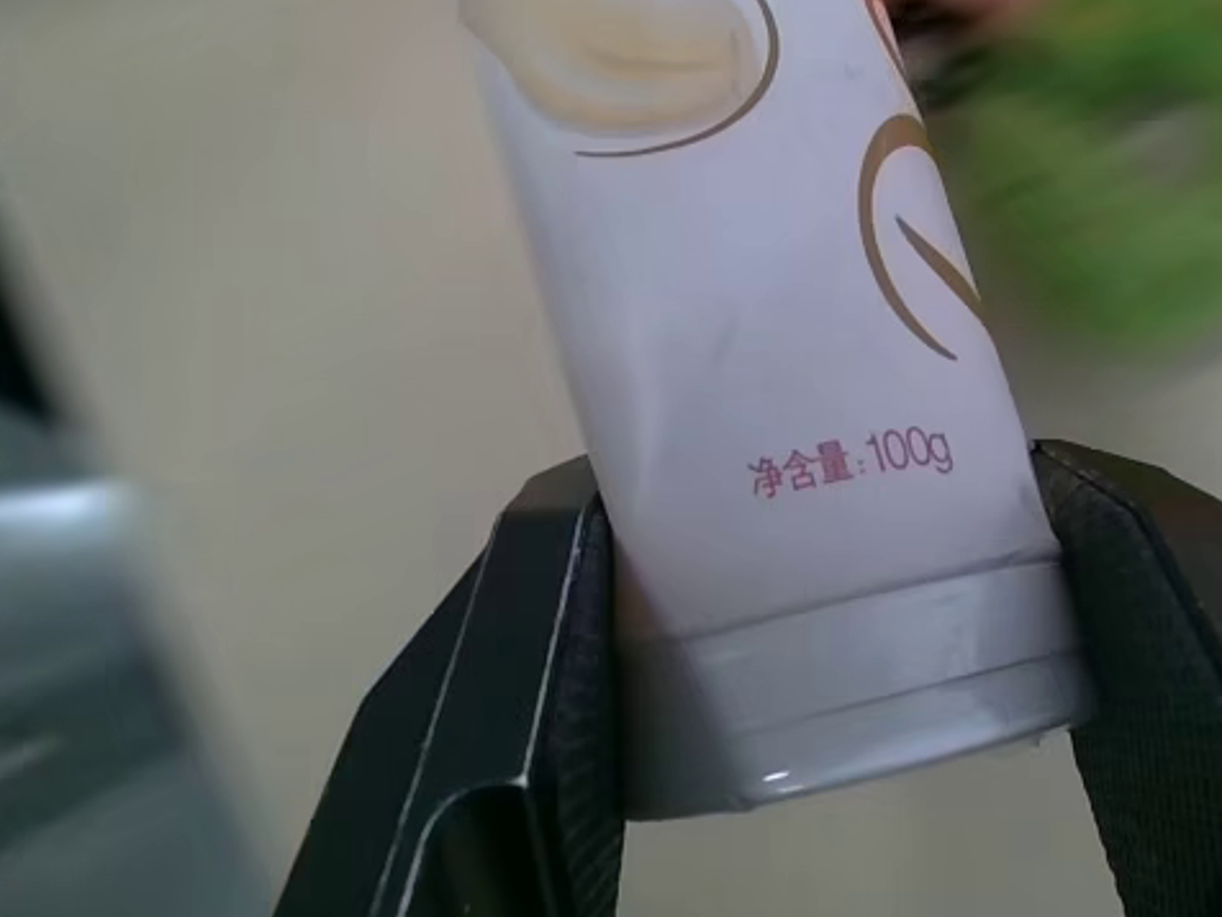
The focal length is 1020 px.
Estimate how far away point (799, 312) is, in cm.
8.3
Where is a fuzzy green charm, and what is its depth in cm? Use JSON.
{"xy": [1125, 145], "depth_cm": 16.6}
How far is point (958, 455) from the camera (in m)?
0.08
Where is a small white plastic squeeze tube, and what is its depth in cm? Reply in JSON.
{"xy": [799, 419], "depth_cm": 8.0}
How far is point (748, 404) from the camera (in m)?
0.08
